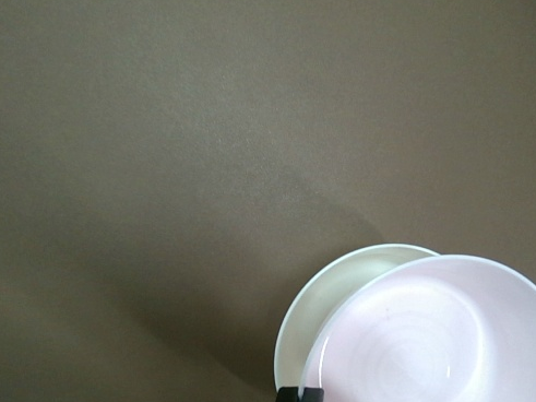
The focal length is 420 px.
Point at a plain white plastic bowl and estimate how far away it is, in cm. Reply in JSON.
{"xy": [340, 285], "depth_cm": 23.9}
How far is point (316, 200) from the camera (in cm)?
24.4
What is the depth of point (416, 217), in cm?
25.6
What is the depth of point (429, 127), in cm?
25.3
